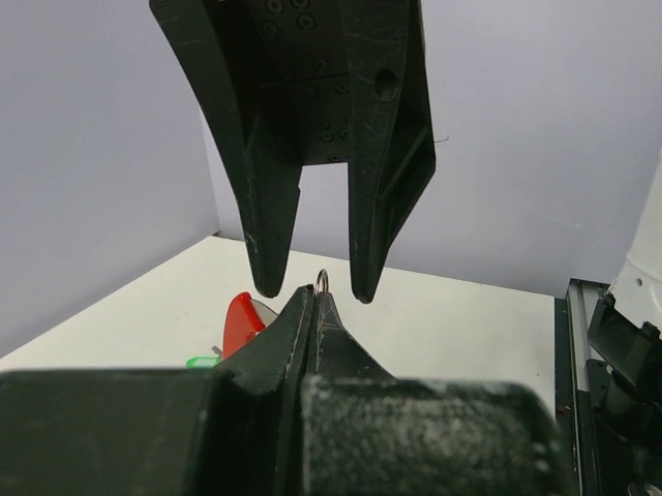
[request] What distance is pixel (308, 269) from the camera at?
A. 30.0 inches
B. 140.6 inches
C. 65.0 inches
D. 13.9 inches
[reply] A.
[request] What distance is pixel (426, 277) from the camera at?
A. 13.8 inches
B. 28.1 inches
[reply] B.
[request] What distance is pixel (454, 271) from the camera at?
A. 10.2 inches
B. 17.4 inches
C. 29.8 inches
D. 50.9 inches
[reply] C.
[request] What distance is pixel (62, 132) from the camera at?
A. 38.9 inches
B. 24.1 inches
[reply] B.
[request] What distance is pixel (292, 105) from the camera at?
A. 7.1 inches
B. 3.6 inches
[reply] A.
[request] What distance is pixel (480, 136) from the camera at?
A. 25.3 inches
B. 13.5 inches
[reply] A.
